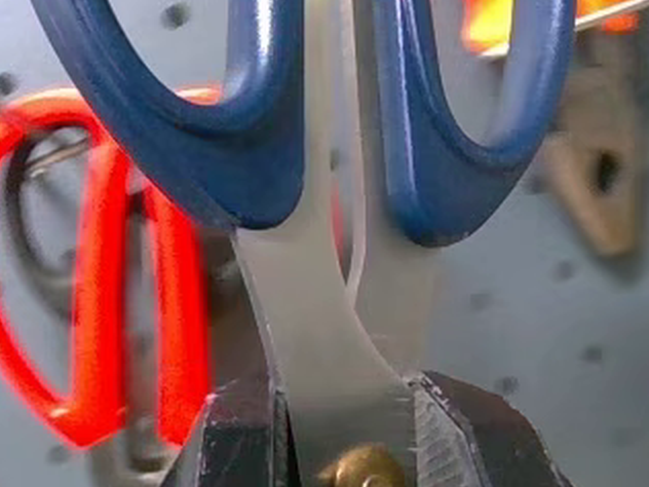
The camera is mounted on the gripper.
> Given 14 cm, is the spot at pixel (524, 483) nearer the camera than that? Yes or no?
yes
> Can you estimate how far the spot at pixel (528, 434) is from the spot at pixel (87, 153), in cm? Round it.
16 cm
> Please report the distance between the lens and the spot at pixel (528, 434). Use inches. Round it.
3 in
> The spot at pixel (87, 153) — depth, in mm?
211 mm
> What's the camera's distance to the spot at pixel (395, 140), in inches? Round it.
4 in
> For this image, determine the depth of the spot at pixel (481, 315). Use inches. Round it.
9 in
